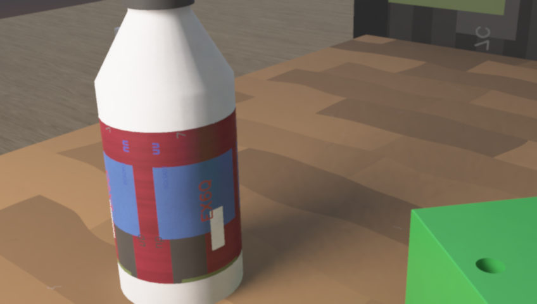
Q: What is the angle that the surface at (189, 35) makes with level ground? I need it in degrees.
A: roughly 59°
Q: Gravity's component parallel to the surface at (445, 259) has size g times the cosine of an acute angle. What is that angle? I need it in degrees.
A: roughly 1°
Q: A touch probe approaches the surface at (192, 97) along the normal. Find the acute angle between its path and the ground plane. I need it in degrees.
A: roughly 0°
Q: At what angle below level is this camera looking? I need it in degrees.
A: roughly 23°
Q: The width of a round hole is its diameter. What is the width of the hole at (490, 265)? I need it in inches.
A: roughly 0.4 in
